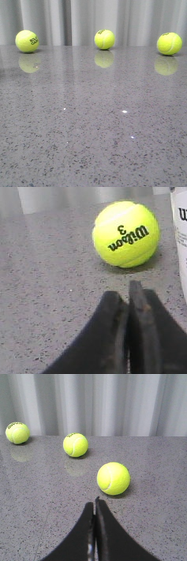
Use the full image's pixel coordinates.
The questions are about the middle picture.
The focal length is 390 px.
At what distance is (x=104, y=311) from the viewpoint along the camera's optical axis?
100 mm

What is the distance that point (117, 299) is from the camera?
0.11m

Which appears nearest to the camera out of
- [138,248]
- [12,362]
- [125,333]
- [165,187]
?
[125,333]

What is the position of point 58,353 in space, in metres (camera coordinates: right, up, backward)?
(-0.025, -0.051, -0.294)

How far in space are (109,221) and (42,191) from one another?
0.33 m

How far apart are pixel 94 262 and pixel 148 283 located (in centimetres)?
8.9

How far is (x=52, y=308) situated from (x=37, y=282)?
62 millimetres

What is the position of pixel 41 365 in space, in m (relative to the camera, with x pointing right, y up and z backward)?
(-0.035, -0.058, -0.285)

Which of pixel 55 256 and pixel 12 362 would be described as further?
pixel 55 256

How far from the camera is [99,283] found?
38.0 centimetres

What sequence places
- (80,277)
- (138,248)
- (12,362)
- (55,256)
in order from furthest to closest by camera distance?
(55,256) > (80,277) > (138,248) > (12,362)

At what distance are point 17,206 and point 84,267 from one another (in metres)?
0.32

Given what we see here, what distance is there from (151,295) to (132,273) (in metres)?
0.28

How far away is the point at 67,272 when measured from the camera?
41.7 cm

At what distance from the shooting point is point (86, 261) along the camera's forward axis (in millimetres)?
434

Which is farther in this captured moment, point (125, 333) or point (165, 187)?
point (165, 187)

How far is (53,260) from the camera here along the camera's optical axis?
454mm

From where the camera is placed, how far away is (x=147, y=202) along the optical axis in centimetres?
61.1

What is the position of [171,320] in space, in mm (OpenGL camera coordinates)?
(18, -9, -92)

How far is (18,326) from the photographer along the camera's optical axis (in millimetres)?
339

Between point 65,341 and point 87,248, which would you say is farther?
point 87,248

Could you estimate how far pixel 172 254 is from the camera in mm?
406

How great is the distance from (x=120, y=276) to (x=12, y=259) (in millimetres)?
160
